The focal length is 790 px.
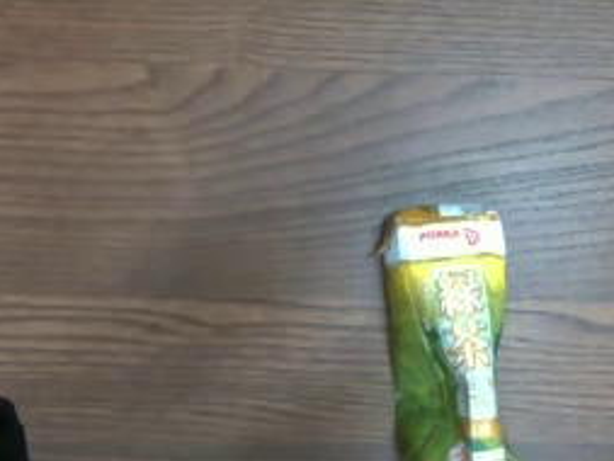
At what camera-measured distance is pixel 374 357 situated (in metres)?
0.409

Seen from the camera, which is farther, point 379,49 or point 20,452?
point 379,49

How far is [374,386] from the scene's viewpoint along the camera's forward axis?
1.340 feet

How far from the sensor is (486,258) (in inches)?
14.52

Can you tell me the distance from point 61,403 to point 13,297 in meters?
0.059

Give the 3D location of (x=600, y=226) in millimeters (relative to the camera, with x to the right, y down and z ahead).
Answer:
(157, -1, 404)

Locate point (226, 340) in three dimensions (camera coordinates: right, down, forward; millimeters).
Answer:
(-38, 55, 416)

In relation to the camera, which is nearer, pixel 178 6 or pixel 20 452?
pixel 20 452

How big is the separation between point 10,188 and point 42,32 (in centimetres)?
8.3

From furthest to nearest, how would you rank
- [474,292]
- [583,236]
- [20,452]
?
[583,236], [474,292], [20,452]

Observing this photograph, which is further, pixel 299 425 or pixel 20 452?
pixel 299 425

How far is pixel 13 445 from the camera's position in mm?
102

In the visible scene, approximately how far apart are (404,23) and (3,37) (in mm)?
212

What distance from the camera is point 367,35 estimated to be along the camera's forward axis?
42.0 centimetres

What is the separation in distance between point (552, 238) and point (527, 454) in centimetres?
11.1

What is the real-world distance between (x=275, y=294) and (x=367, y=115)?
10.5 cm

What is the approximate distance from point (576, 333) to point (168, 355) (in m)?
0.209

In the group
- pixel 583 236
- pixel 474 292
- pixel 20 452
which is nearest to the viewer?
pixel 20 452

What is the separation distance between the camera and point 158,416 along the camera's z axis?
0.417 meters

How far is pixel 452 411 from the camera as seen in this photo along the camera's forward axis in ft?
1.183

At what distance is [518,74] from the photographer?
41.3 centimetres

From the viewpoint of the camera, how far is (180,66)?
16.82 inches

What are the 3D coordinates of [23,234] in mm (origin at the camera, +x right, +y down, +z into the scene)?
(-142, 1, 428)
